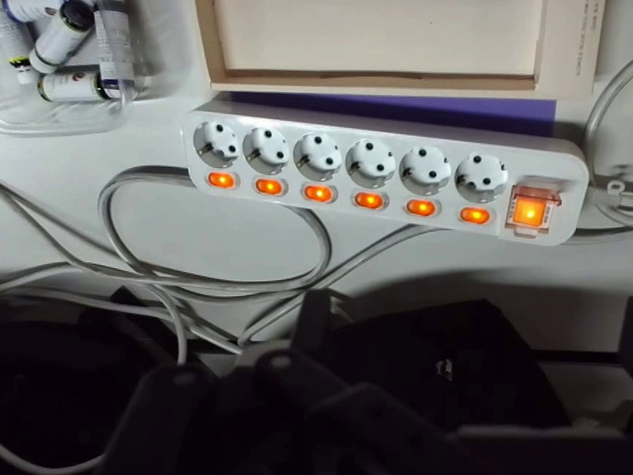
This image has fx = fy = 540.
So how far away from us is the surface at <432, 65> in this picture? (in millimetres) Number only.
397
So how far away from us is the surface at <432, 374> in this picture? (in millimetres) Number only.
392
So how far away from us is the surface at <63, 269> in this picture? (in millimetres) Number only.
608
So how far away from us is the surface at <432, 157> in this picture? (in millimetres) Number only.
408
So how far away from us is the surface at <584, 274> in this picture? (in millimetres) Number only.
439
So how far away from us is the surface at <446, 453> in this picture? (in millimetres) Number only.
79
